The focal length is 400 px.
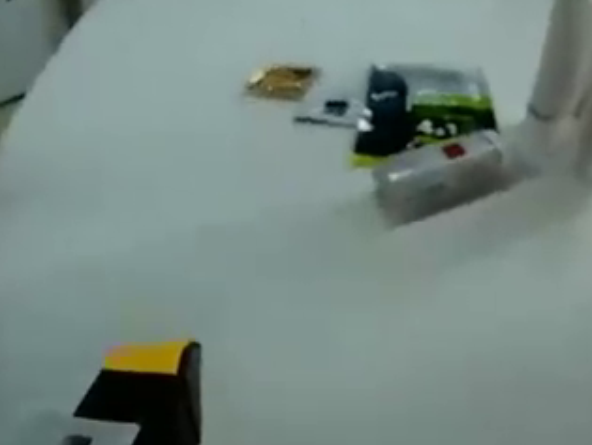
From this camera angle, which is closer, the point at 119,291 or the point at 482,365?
the point at 482,365

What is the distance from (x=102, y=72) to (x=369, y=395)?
506 mm

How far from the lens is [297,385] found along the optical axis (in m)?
0.19

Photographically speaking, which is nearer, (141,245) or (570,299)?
(570,299)

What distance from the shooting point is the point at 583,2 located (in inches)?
6.99

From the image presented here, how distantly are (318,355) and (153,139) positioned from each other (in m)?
0.25

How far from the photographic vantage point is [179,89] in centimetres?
40.9

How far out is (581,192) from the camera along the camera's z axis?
0.24 metres

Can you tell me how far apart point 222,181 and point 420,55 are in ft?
0.85

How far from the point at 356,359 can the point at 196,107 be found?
284 millimetres

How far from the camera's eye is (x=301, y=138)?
0.32 metres

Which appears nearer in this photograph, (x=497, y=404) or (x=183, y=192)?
(x=497, y=404)

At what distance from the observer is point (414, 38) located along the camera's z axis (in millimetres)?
428

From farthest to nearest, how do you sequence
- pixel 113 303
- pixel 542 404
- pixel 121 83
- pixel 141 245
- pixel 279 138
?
pixel 121 83 → pixel 279 138 → pixel 141 245 → pixel 113 303 → pixel 542 404

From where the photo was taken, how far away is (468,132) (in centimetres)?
29.4

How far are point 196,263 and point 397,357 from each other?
135 millimetres

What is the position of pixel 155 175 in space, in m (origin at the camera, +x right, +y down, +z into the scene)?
(-0.119, -0.034, 0.317)

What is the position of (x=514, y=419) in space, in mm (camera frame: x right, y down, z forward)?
(96, 101, 157)

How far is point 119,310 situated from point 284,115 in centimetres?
21.6

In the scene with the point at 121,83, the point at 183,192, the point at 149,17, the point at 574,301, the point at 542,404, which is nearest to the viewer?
the point at 542,404

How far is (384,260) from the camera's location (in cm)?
23.5

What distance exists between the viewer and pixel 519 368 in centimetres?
17.3

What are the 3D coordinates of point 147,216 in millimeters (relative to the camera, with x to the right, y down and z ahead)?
(-112, -1, 286)
